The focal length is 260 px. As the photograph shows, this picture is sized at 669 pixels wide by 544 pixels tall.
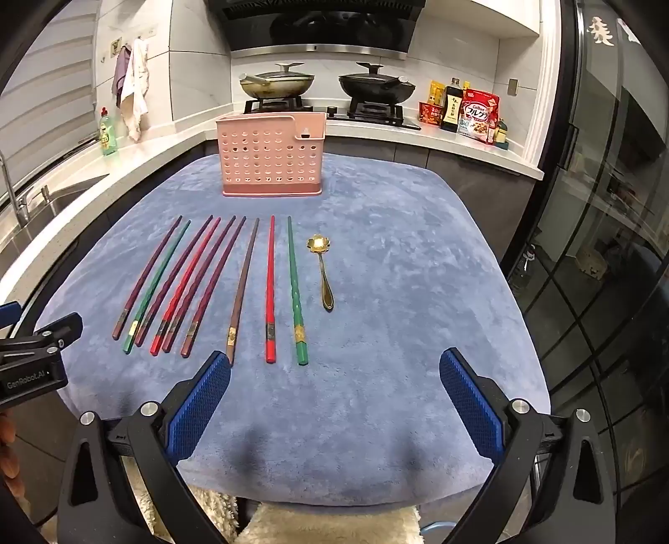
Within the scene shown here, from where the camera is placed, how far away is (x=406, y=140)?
0.75 meters

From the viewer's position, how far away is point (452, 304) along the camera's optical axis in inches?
10.96

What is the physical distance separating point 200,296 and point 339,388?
179mm

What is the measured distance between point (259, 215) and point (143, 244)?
0.20 meters

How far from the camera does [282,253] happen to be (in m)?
0.32

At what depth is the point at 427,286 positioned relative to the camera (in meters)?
0.30

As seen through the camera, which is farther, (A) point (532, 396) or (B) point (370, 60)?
(B) point (370, 60)

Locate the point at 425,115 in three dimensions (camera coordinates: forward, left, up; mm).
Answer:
(1011, -429, 800)

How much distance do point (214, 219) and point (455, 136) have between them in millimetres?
969

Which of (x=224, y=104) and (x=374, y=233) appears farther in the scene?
(x=224, y=104)

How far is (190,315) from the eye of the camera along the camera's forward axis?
239mm

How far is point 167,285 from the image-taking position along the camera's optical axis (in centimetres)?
26.1

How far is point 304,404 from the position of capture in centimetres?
18.8

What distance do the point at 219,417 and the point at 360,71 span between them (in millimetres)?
1464

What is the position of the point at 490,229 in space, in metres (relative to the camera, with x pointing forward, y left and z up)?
(0.974, -0.673, 0.224)

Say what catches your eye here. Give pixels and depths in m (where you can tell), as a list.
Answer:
- glass door (606, 251)
- blue cloth-covered table (397, 251): 0.341 m
- pink perforated utensil holder (271, 155): 0.384 m
- small gold spoon (323, 272): 0.299 m

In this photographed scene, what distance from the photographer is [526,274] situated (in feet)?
3.99

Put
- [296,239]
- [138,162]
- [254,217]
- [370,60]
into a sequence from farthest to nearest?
[370,60]
[138,162]
[254,217]
[296,239]
